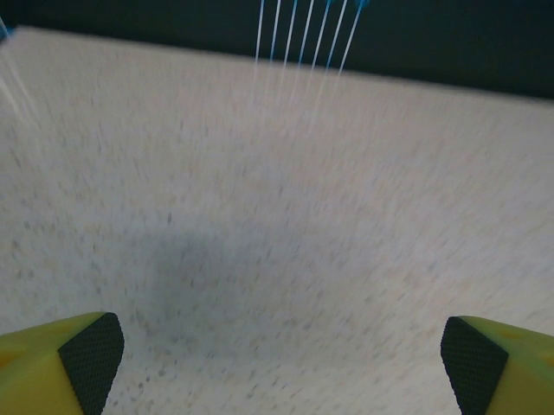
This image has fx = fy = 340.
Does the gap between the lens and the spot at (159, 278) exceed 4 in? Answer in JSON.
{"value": true}
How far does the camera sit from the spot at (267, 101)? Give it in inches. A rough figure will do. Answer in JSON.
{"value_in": 15}
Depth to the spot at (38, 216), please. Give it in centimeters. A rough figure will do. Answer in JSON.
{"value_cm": 25}
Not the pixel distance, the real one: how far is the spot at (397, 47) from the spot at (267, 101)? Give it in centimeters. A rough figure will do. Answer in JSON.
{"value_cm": 19}
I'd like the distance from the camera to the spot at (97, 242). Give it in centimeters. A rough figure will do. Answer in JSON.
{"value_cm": 24}
